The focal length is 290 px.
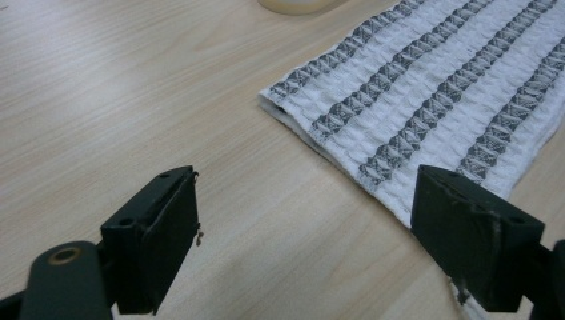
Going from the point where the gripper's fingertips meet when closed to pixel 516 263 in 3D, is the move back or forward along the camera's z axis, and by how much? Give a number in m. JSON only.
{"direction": "back", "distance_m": 0.051}

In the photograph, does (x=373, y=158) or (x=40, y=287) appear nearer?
(x=40, y=287)

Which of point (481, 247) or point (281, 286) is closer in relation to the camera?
point (481, 247)

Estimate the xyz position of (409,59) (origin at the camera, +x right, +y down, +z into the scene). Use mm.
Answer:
(83, -66, 188)

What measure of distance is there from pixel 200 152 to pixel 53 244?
0.07 meters

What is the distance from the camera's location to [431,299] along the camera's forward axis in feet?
0.37

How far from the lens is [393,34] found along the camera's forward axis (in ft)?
0.67

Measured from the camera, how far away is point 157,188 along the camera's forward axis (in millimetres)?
80

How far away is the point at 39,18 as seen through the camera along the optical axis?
21.9cm

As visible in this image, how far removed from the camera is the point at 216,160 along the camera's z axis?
149 millimetres

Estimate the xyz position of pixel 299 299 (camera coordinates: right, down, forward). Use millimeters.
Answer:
(7, 55, 114)

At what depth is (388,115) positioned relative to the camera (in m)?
0.16

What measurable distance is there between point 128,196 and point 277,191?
0.07 metres

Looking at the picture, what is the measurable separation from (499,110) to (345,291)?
0.447 feet

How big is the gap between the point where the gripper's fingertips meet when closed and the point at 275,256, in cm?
3.7

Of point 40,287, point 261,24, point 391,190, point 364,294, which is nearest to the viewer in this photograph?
point 40,287

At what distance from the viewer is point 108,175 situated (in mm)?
145

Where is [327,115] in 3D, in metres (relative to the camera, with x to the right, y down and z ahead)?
(0.025, -0.025, 0.163)

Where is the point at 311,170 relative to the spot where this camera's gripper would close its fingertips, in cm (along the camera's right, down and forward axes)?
(0.5, -0.3, 3.2)

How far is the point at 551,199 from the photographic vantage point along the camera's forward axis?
13.5 centimetres

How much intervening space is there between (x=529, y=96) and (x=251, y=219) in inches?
6.94

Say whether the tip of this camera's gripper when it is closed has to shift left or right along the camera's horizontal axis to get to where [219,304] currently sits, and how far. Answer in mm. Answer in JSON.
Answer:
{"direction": "left", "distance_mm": 35}

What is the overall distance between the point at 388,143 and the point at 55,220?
0.546 feet

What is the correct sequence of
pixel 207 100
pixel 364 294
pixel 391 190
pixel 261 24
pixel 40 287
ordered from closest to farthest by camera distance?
1. pixel 40 287
2. pixel 364 294
3. pixel 391 190
4. pixel 207 100
5. pixel 261 24

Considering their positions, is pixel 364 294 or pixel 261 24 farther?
pixel 261 24

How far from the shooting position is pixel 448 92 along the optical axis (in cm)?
17.2

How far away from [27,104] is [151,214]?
16.5 cm
